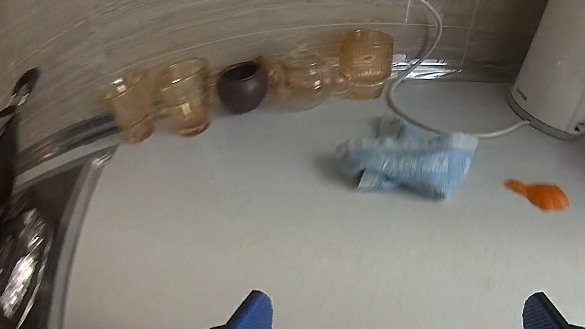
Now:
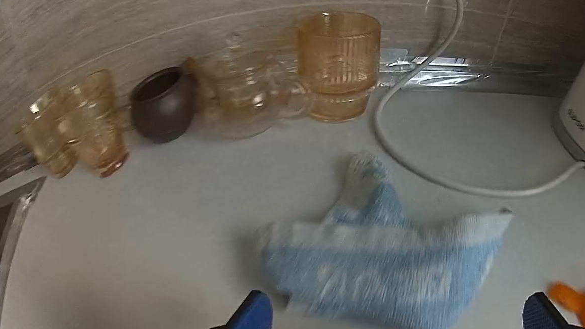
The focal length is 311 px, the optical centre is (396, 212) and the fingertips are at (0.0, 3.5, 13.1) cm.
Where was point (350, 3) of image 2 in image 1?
[370, 24]
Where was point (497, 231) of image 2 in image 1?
[471, 144]
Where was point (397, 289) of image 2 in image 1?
[421, 164]
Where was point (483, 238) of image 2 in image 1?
[462, 145]
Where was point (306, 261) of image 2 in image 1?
[373, 153]
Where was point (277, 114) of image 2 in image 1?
[329, 94]
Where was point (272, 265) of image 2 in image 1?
[353, 157]
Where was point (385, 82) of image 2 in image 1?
[392, 76]
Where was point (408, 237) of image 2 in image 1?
[423, 143]
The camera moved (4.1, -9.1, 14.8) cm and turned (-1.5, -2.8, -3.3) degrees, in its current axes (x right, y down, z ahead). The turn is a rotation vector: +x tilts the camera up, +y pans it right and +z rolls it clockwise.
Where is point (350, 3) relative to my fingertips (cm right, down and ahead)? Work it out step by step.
In image 1: (370, 24)
Lens distortion: too large to triangulate
Estimated depth ≈ 24.9 cm
Right of the camera ≈ -4.5 cm
Down from the camera ≈ -20.2 cm
From the fingertips = (right, down, depth) - fingertips = (-4.5, -20.2, 24.9) - (0.0, 3.5, 13.1) = (-4.5, -23.7, 11.8) cm
Between the fingers? no
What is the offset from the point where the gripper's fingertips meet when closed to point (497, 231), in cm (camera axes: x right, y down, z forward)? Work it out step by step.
In image 1: (471, 144)
Lens distortion: small
Corrected for the turn = (471, 144) rotated by (1.5, 2.8, 3.3) degrees = (492, 139)
Disparity in y = 139 - 231 = -92 px
Pixels from centre = 139 - 212 = -73 px
Depth = (focal length · move down - pixels from centre · move ahead) / disparity = (311 · (-9.1) - (-73) · 14.8) / (-92) = (-2830.1 - (-1080.4)) / (-92) = -1749.7 / (-92) = 19.0 cm
Right of the camera ≈ 6.4 cm
Down from the camera ≈ 1.2 cm
From the fingertips = (right, down, depth) - fingertips = (6.4, 1.2, 19.0) - (0.0, 3.5, 13.1) = (6.4, -2.3, 5.9) cm
Between the fingers? no
